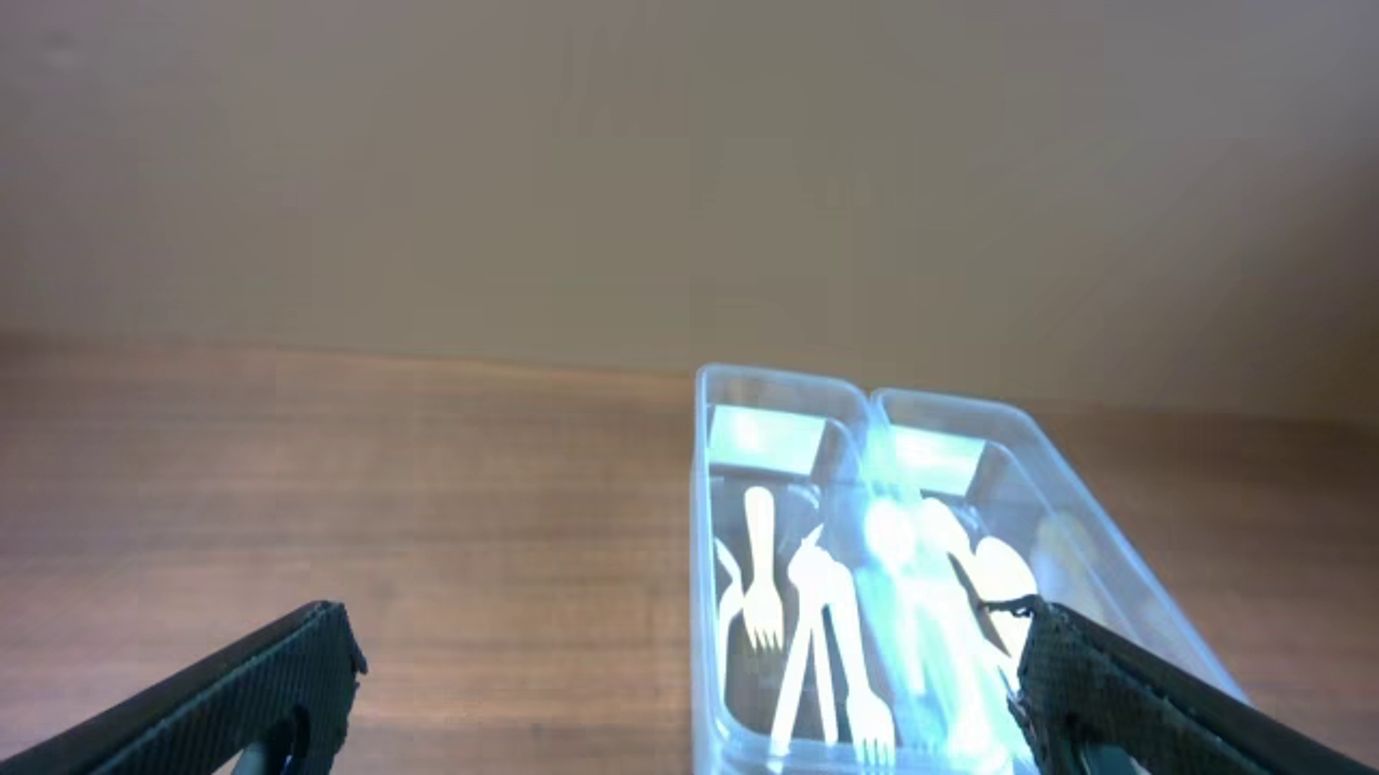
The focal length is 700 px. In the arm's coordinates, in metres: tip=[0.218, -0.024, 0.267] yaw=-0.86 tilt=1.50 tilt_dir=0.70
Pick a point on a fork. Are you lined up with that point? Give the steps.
Fork: pixel (763, 614)
Where the gripper would land if lowered straight down: below the picture
Offset right in the picture ≈ 0.093 m
Offset up in the picture ≈ 0.255 m
Picture right, in the arm's axes = (cos(yaw), sin(yaw)) = (cos(-0.86), sin(-0.86)) = (0.652, -0.758)
Picture up, in the arm's axes = (-sin(yaw), cos(yaw)) = (0.758, 0.652)
Move = offset right × picture right + offset up × picture up = 0.093 × (0.652, -0.758) + 0.255 × (0.758, 0.652) = (0.254, 0.096) m
New position = tip + move = (0.218, -0.024) + (0.254, 0.096) = (0.472, 0.072) m
Distance to move = √(0.254² + 0.096²) = 0.272 m
Lined up (within 0.02 m)? 0.272 ≥ 0.02, so no
